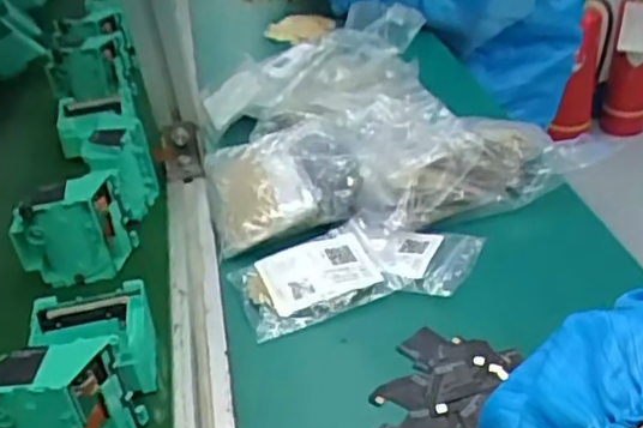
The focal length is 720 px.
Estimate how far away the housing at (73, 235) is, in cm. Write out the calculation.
Edge pixels: (17, 256), (123, 214)
Real size ≈ 8.6 cm
Size in the image = √((123 − 17)² + (256 − 214)²) = 114 px
Distance = focal length × real size / size in the image = 720 × 8.6 / 114 = 54.3 cm
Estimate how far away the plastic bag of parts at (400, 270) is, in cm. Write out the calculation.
Edge pixels: (240, 298), (484, 238)
Real size ≈ 18.6 cm
Size in the image = √((484 − 240)² + (298 − 238)²) = 251 px
Distance = focal length × real size / size in the image = 720 × 18.6 / 251 = 53.4 cm
